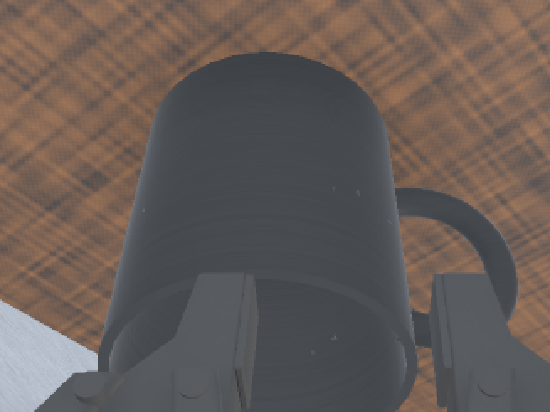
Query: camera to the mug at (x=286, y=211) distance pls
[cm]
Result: around 19.4 cm
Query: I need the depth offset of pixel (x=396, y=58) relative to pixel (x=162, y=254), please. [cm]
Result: around 5.3 cm
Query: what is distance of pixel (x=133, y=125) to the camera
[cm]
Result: around 26.8 cm
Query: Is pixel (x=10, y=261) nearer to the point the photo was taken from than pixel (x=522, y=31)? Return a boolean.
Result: false
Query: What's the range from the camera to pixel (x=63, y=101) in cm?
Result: around 26.2 cm
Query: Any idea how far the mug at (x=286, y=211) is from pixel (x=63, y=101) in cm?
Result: around 10.5 cm
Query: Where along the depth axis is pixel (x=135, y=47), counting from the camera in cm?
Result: around 24.7 cm
